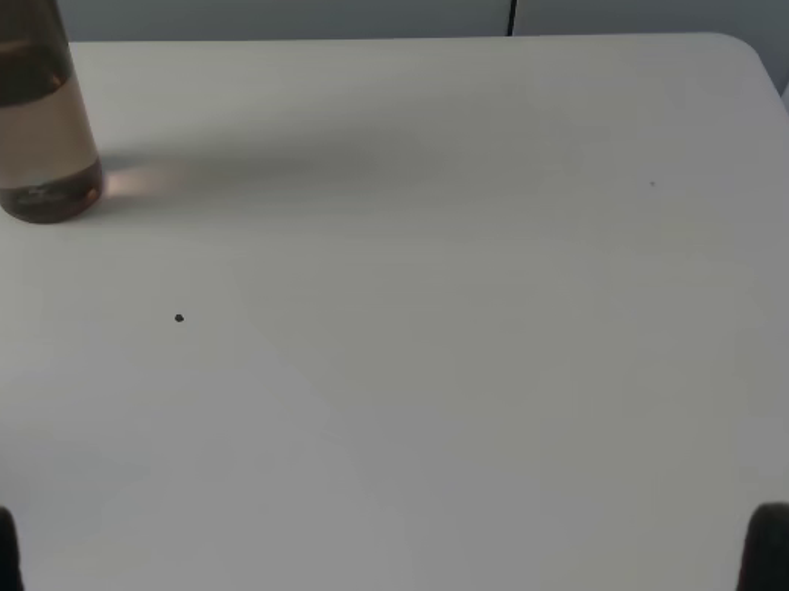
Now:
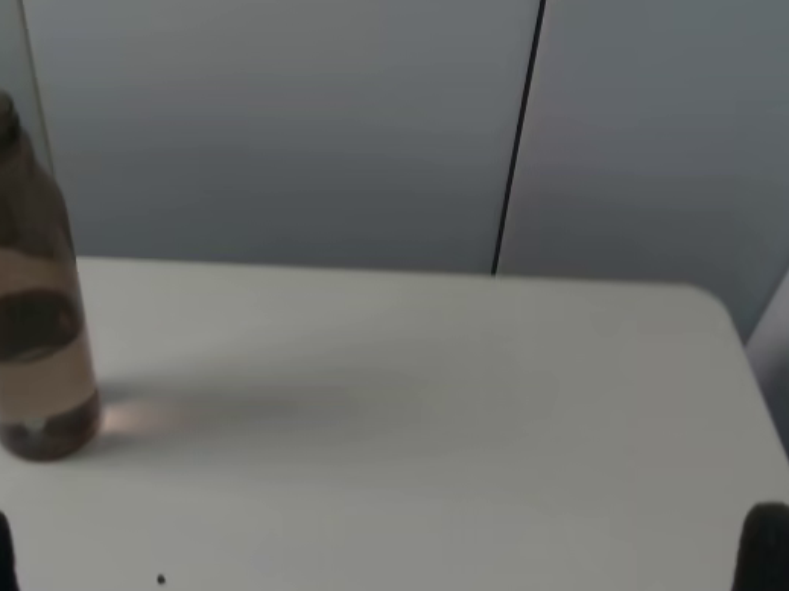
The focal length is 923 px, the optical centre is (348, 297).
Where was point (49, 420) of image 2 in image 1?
[49, 184]
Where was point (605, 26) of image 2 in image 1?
out of view
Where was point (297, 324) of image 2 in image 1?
[301, 90]
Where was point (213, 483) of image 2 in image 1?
[224, 238]
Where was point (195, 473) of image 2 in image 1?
[205, 229]
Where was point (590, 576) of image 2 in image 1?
[616, 300]
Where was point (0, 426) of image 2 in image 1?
[1, 190]
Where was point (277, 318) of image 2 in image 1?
[280, 86]
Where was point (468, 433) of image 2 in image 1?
[486, 180]
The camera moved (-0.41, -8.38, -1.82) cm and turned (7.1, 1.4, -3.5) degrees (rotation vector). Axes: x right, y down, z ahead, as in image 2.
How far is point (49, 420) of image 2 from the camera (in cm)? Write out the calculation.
Same point in image 1: (49, 184)
Lens distortion: small
Without the rotation = (49, 184) rotated by (-7.1, -1.4, 3.5) degrees = (31, 280)
Shift in y = 280 - 420 = -140 px
Pixels from centre = 280 - 297 = -17 px
Depth = (focal length * move down - pixels from centre * move ahead) / shift = (923 * (-8.38) - (-17) * (-1.82)) / (-140) = (-7734.74 - 30.94) / (-140) = -7765.68 / (-140) = 55.5 cm
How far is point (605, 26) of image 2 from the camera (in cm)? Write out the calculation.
Same point in image 1: out of view, so can't triangulate
Estimated depth: about 72.3 cm
